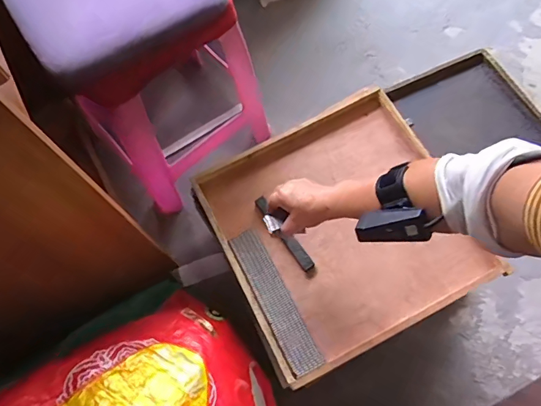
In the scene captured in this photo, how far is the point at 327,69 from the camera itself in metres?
1.17

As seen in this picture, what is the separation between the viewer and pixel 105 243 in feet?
1.89

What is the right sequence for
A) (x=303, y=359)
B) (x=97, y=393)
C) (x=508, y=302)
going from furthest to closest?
(x=508, y=302)
(x=303, y=359)
(x=97, y=393)

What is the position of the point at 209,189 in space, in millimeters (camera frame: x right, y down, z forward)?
(-113, -24, 754)

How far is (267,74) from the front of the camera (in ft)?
3.52

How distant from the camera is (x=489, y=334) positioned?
866mm

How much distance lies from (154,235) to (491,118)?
0.91m

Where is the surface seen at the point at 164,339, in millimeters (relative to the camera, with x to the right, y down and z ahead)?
(-170, 220, 657)

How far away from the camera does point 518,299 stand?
2.884 ft

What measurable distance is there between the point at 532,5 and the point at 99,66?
123.8 centimetres

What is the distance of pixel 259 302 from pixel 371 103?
431 mm

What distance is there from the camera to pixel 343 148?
0.76 metres

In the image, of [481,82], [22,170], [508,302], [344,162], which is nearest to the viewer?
[22,170]

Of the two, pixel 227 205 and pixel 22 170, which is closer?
pixel 22 170

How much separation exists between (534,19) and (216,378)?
1.29 meters

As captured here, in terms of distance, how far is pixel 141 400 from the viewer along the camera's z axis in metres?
0.56

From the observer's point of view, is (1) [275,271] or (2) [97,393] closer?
(2) [97,393]

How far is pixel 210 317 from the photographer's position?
72.4cm

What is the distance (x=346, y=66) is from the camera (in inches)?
45.68

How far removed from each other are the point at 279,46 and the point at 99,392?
0.96 meters

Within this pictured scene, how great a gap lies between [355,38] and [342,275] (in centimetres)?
77.6

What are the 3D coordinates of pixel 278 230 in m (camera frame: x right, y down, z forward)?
(0.012, 0.041, 0.595)

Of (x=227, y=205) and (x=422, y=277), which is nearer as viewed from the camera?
(x=422, y=277)
